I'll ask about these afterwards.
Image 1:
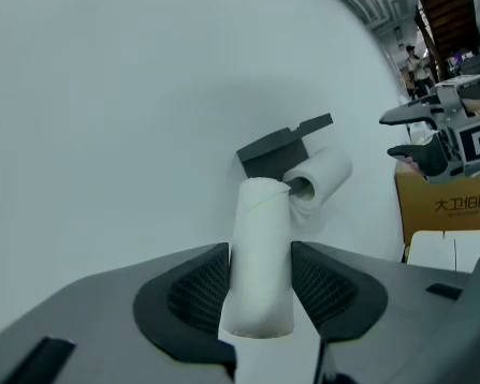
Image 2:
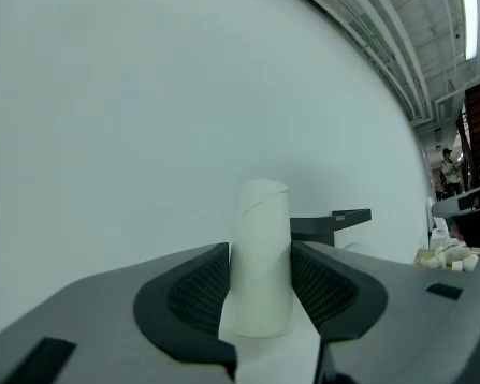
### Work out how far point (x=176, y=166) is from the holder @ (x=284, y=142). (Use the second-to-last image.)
6.2 in.

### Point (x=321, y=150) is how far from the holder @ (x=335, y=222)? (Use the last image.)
9.4 in.

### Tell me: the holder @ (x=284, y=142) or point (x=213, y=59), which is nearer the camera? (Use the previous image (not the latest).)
The holder @ (x=284, y=142).

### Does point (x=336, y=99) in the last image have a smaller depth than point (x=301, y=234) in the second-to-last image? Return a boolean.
False

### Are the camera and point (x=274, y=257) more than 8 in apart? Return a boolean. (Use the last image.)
False

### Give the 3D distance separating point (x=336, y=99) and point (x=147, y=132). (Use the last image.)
23.1 in.

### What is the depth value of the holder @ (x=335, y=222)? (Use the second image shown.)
7.1 in.

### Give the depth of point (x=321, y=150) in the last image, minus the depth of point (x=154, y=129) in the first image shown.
5.6 in.

